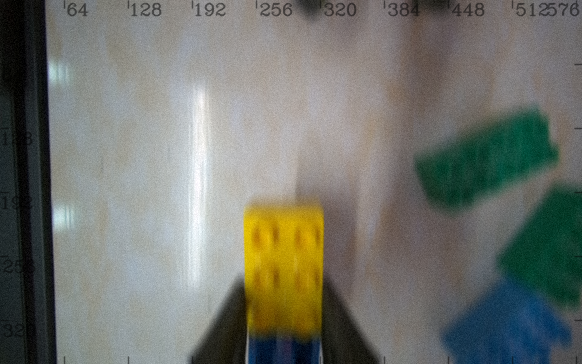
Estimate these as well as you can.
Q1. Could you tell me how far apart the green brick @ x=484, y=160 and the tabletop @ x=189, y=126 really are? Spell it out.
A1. one hundred seventy-nine millimetres

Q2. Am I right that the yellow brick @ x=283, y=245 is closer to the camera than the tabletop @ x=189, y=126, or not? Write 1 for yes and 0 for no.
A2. 1

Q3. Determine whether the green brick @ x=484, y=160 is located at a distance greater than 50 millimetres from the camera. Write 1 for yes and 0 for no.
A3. 1

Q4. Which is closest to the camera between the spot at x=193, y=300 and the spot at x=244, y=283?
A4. the spot at x=244, y=283

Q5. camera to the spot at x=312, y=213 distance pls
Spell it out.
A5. eighty-one millimetres

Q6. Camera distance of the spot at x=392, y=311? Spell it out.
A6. one hundred forty-eight millimetres

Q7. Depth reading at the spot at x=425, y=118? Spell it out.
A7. one hundred thirty-four millimetres

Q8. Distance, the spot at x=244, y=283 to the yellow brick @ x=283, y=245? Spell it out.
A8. twenty-six millimetres

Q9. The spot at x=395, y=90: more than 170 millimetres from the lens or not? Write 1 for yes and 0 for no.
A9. 0

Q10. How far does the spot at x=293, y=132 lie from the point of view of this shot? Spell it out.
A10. one hundred thirty-six millimetres

